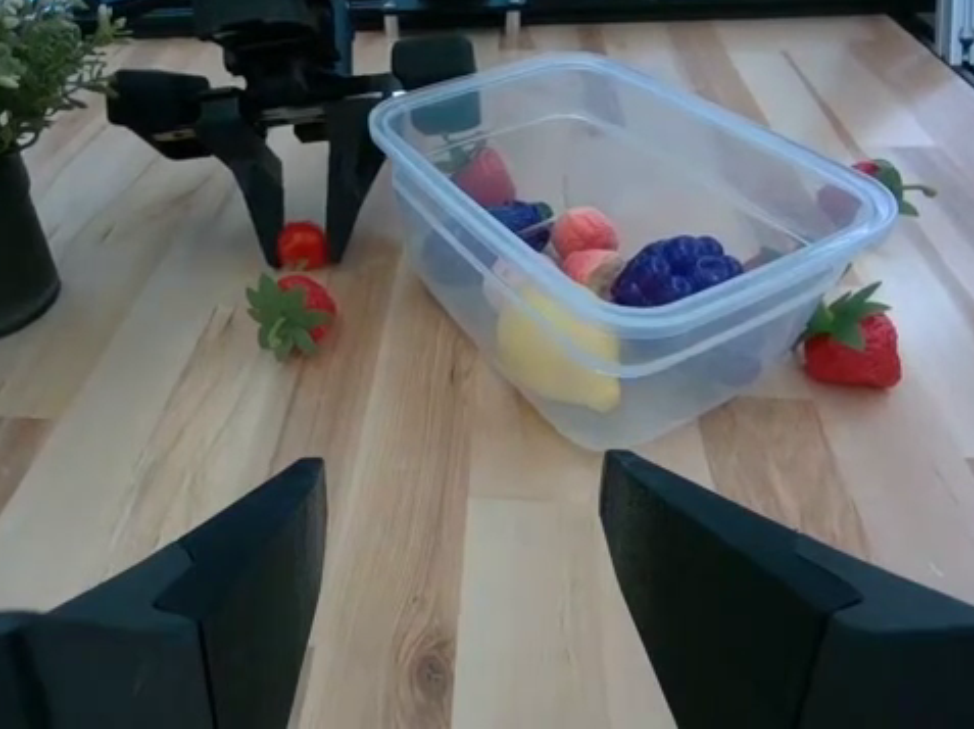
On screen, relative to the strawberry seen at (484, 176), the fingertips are lower.
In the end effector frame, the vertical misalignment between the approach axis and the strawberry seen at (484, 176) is 3.4cm up.
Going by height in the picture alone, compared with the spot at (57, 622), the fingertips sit higher.
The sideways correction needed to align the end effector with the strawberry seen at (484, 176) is 3.0cm to the right.
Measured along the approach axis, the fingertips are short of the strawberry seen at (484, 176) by 23.3cm.
